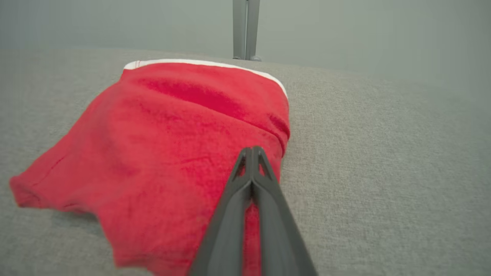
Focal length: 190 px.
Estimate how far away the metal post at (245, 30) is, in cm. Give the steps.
Physical size ~ 7.3 cm
Opposite edges: (233, 30), (257, 30)
Apparent size = 257 - 233 = 24 px
Depth = focal length * physical size / apparent size = 190 * 7.3 / 24 = 57.8 cm
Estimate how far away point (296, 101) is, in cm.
22.6
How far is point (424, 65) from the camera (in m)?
0.560
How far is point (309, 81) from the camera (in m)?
0.272
